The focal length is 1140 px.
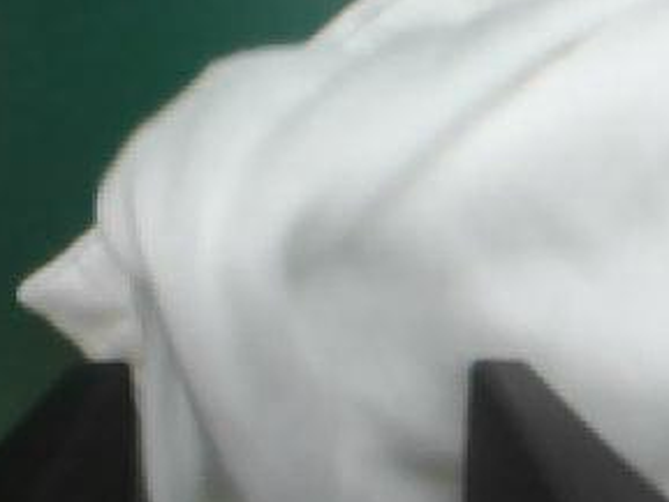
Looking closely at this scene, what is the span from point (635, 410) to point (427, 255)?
0.101 feet

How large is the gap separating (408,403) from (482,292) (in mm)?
17

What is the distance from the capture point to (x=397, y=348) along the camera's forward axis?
145 mm

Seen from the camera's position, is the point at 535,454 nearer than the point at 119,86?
Yes

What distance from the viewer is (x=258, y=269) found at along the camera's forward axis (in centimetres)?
14.7

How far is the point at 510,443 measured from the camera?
0.10m

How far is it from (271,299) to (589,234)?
4.0 centimetres

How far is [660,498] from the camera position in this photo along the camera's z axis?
3.63 inches

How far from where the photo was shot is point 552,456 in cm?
9.7

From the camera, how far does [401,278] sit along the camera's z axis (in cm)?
14.4

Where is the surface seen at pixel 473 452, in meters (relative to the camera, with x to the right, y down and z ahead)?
(0.014, 0.020, 0.117)

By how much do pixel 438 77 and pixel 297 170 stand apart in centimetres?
2.2

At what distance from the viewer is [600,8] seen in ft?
0.49

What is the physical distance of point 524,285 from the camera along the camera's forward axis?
142mm

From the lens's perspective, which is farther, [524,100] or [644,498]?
[524,100]

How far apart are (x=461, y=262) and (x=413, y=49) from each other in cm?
3.2

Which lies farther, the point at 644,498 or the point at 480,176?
the point at 480,176

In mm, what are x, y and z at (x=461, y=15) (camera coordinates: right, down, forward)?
(18, -34, 160)

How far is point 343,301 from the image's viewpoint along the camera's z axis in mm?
147

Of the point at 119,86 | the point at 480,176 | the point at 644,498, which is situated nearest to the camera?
the point at 644,498

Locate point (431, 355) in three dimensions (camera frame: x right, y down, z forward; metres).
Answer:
(0.012, 0.013, 0.144)

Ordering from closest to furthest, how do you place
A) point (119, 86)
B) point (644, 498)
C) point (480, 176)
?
1. point (644, 498)
2. point (480, 176)
3. point (119, 86)
